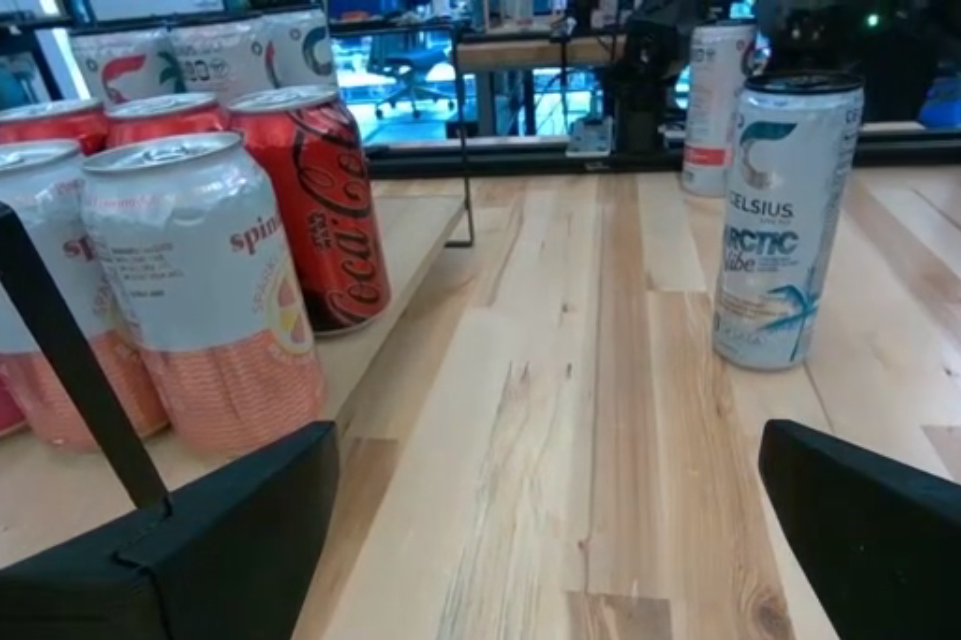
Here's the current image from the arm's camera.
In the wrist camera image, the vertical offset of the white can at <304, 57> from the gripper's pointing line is 9.7cm up.
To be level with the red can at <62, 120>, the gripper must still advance 21.8cm.
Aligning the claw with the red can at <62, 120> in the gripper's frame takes 22.4cm left and 5.9cm up.
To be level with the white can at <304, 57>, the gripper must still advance 33.0cm.
